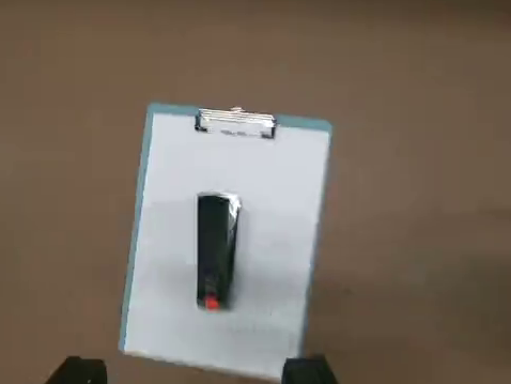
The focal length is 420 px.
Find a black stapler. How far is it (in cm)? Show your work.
Location: (217, 252)
Edges: (219, 193), (219, 307)
Apparent span = 307 − 193 = 114 px
Physical span ≈ 12.4 cm
Distance from the camera = focal length × physical span / apparent span = 420 × 12.4 / 114 = 45.7 cm
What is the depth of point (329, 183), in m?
0.475
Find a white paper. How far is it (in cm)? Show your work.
Location: (278, 187)
Edges: (205, 367), (241, 110)
Apparent span = √((241 − 205)² + (367 − 110)²) = 260 px
Physical span ≈ 30.8 cm
Distance from the camera = focal length × physical span / apparent span = 420 × 30.8 / 260 = 49.8 cm
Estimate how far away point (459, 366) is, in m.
0.464
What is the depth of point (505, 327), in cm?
45.7
